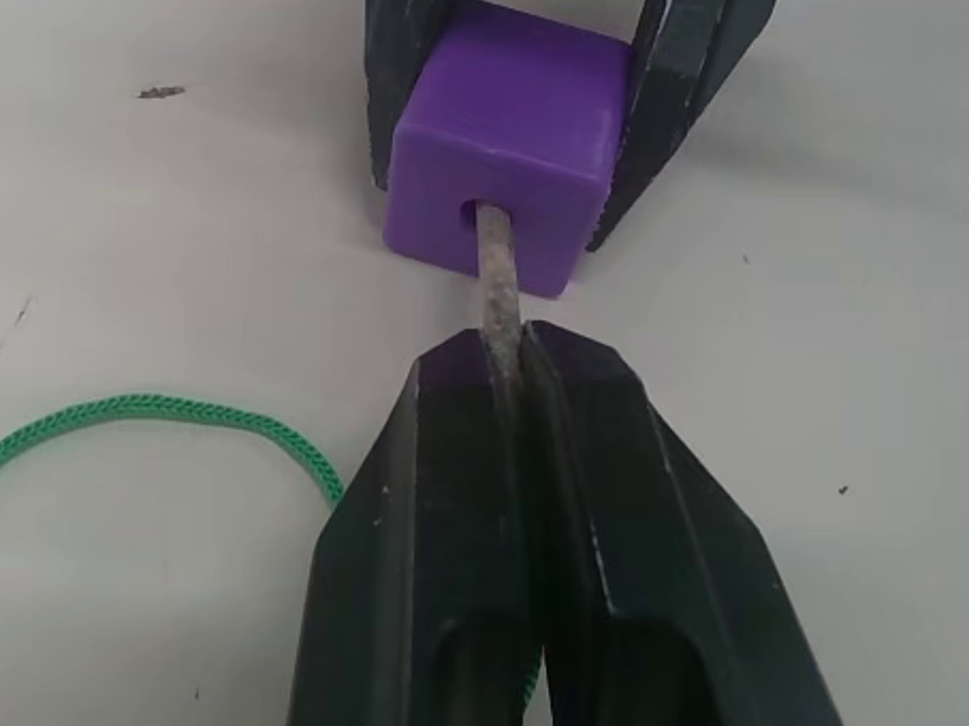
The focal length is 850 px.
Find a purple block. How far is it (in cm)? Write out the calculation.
Position in the image: (509, 146)
Edge pixels: (401, 117), (612, 177)
Size in the image = √((612 - 401)² + (177 - 117)²) = 219 px
True size ≈ 3.2 cm
Depth = focal length · true size / size in the image = 850 · 3.2 / 219 = 12.4 cm
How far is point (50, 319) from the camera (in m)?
0.125
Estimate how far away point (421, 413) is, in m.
0.073
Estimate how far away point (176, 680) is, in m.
0.102
